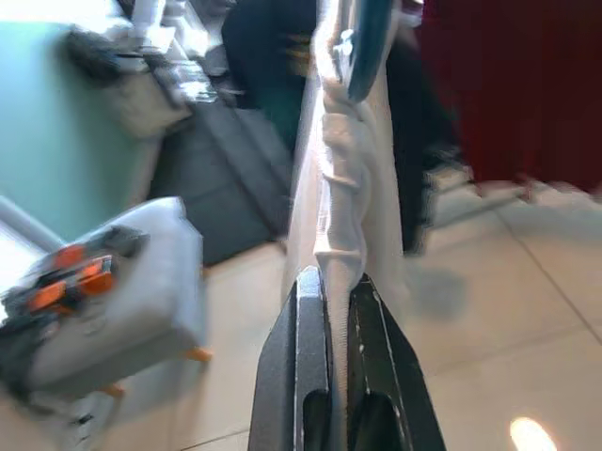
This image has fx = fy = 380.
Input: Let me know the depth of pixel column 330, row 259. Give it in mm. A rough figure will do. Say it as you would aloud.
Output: eighty-eight millimetres
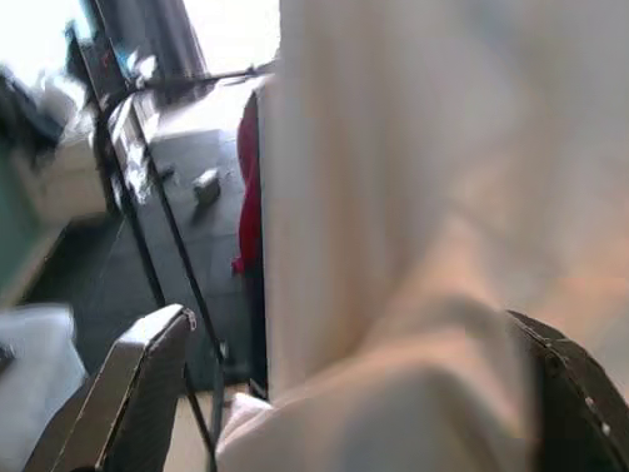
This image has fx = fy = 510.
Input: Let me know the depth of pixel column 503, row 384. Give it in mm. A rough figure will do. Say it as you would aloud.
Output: eighty-six millimetres
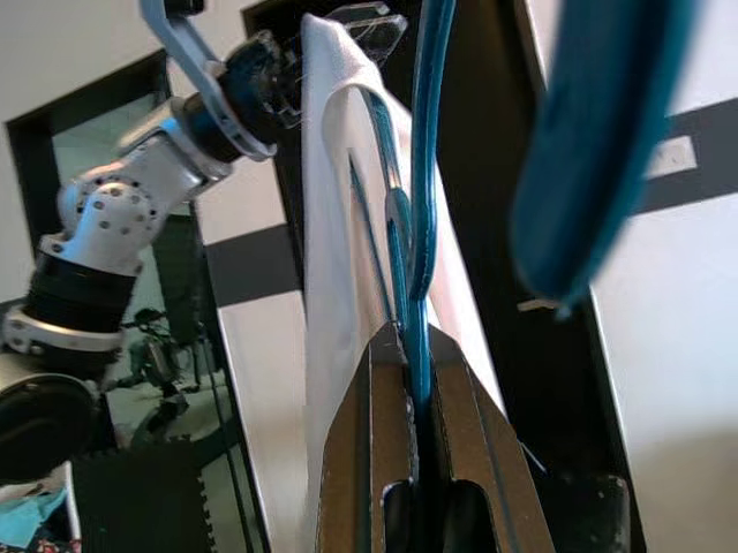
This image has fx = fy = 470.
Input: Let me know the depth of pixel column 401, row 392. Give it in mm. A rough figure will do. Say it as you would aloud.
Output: seventy-four millimetres
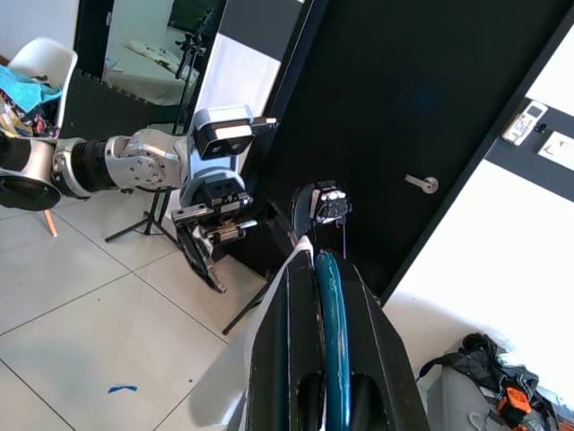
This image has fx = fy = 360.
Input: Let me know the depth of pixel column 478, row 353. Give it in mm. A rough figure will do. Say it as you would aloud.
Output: one thousand one hundred seventy-six millimetres
